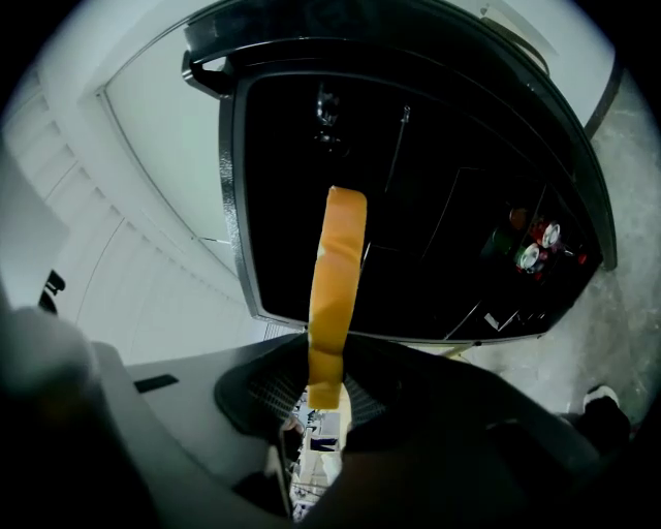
<question>Find the distance between the bread at (x=335, y=289) and the camera. [m]</question>
<answer>0.09 meters</answer>
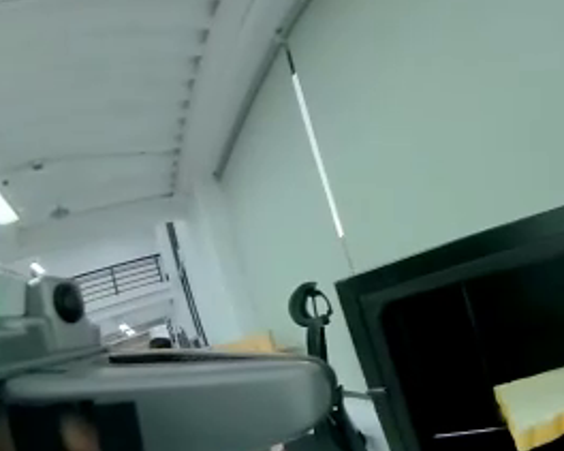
<question>Find the distance between the surface at (x=317, y=122) and the camera. [m]</question>
<answer>1.67 meters</answer>
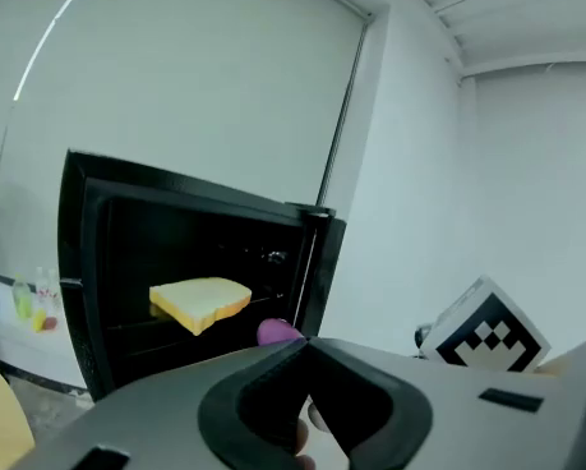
<question>Find the distance between the surface at (x=323, y=164) and the camera. [m]</question>
<answer>1.02 meters</answer>
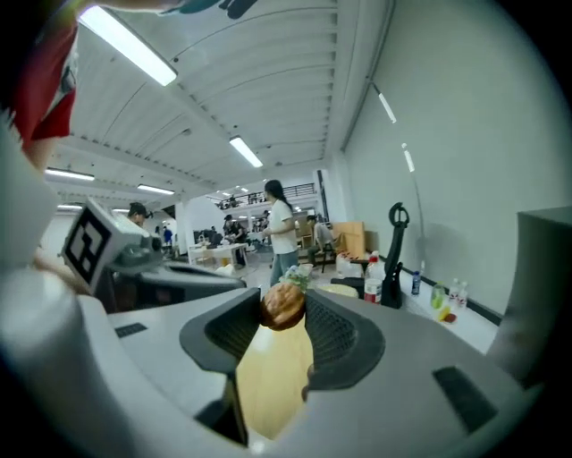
<question>Find the distance between the roll at (x=282, y=306) and the camera. [m]</question>
<answer>0.09 meters</answer>
